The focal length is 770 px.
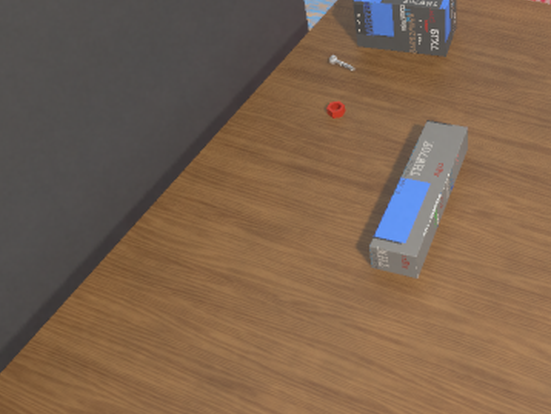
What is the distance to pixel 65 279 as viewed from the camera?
39.47 inches

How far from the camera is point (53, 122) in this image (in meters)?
0.90

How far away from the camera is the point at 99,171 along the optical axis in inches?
39.07

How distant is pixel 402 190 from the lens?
782 mm

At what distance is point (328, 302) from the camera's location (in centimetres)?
74.8

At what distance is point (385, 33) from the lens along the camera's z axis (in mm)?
985

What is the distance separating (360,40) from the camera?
3.314ft
